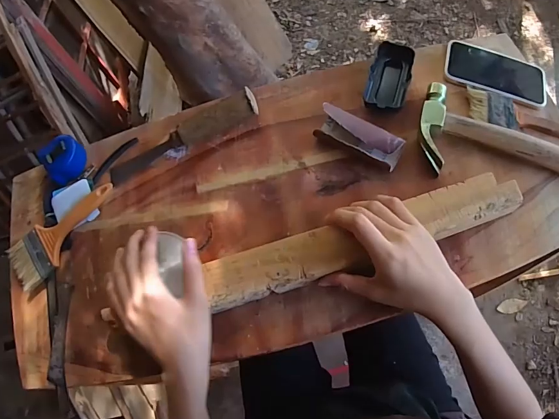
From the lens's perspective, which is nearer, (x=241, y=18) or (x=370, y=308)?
(x=370, y=308)

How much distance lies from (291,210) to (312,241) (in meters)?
0.063

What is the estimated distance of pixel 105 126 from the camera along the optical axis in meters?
1.532

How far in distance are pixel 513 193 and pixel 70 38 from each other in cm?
153.8

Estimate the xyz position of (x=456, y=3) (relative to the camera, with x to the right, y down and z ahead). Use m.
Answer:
(0.880, -1.040, 1.641)

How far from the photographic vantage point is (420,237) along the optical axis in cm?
35.0

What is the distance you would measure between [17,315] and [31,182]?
0.639 ft

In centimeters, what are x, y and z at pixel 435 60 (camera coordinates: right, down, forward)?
(21.5, -20.5, 48.6)

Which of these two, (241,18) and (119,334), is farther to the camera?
(241,18)

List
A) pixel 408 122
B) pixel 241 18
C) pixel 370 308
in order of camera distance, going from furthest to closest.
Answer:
pixel 241 18 > pixel 408 122 > pixel 370 308

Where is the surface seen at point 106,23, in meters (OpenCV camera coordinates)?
(-0.609, -0.630, 1.159)

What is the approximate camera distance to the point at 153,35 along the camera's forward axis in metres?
1.175

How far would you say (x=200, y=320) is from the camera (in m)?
0.357

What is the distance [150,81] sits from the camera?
1.324 metres

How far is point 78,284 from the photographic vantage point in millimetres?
440

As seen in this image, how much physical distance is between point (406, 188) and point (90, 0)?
1194mm

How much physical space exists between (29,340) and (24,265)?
0.099m

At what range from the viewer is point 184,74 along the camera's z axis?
1357 millimetres

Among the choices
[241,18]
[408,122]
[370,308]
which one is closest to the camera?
[370,308]

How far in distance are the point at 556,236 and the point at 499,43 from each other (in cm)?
30.3

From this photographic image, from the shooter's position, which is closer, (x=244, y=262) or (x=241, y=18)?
(x=244, y=262)

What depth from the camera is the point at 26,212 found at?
1.598 ft

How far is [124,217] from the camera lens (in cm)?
46.2
